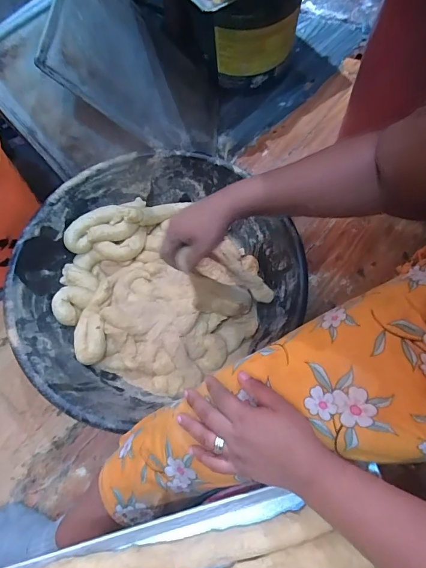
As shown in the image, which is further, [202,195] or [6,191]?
[202,195]

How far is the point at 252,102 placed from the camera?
978 mm

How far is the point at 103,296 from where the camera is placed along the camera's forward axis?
0.740 meters

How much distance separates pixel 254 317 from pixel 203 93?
61.6 centimetres

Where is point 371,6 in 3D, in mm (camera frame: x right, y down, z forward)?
(473, -828, 1052)

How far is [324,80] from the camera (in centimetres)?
97.1

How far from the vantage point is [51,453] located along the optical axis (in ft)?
2.280

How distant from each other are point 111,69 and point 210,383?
0.674 m

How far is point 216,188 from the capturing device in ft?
2.549

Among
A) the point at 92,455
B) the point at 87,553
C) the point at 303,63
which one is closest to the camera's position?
the point at 87,553

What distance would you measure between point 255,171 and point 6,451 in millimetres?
846

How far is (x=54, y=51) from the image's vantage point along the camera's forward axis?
619mm

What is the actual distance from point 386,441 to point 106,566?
31.2 centimetres

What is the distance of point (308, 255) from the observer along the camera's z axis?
0.828 m

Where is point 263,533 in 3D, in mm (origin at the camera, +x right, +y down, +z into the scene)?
(52, 257, 364)

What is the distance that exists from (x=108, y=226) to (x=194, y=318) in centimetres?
27.1

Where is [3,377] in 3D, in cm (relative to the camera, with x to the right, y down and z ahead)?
(-44.1, 19.7, 74.4)

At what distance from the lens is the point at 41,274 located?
2.421ft

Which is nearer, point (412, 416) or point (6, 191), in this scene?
point (412, 416)

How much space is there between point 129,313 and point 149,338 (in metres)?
0.065

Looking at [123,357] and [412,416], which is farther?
[123,357]

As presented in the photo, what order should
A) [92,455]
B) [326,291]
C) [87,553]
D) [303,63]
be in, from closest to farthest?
[87,553] → [92,455] → [326,291] → [303,63]

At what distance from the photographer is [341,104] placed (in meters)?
0.942
